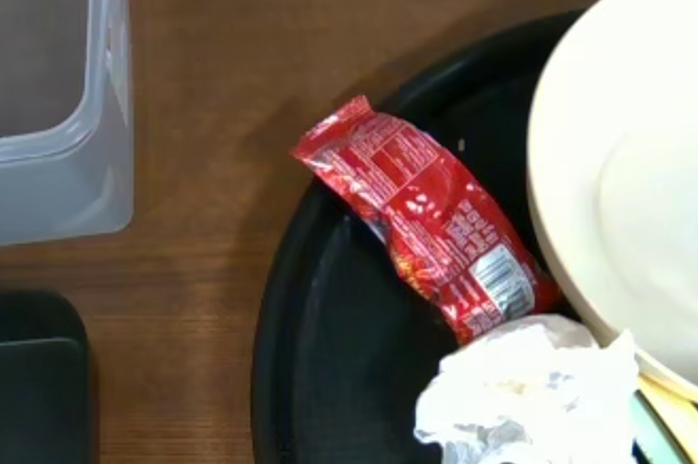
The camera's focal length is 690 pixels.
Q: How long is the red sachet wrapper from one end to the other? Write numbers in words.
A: Eleven centimetres
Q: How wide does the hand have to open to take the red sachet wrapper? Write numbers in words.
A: Four centimetres
